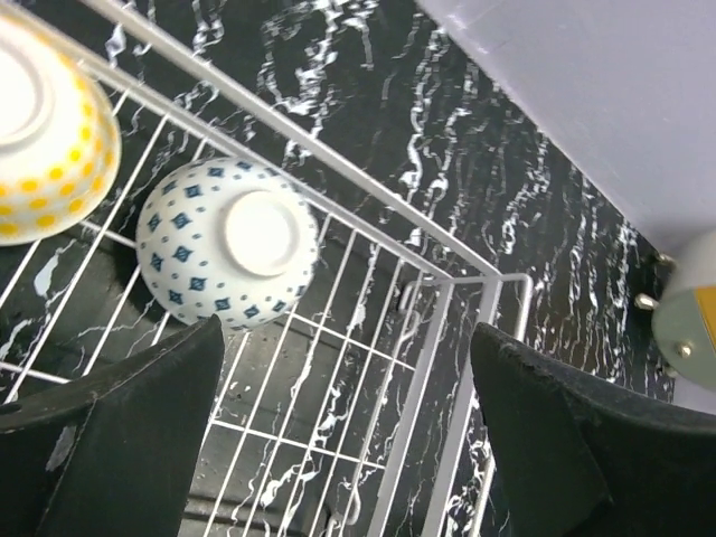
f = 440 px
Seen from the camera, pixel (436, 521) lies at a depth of 30 centimeters.
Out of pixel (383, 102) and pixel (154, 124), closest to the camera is pixel (154, 124).
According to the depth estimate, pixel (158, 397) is 10 centimeters from the camera.
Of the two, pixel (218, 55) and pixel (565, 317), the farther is pixel (565, 317).
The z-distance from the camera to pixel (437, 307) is 39 centimeters.
